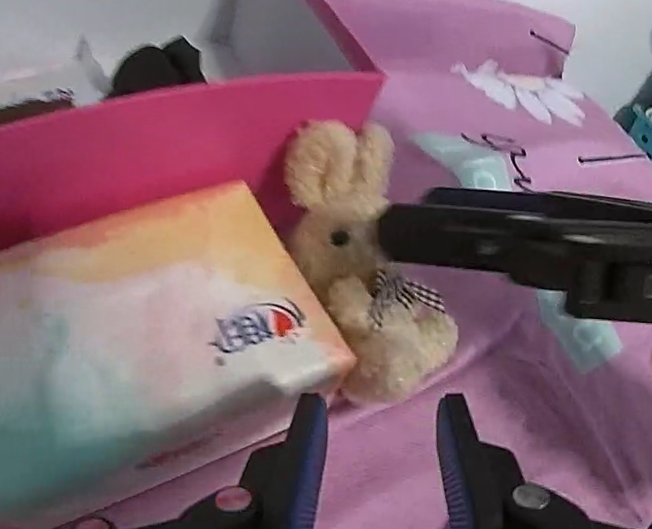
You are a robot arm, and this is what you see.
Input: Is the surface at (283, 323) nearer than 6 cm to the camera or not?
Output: No.
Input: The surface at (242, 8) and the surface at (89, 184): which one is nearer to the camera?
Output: Should be the surface at (89, 184).
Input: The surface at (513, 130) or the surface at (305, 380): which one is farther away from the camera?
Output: Probably the surface at (513, 130).
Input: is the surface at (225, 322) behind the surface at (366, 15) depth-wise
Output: No.
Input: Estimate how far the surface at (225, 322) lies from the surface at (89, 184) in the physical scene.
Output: Straight line: 6.8 cm.
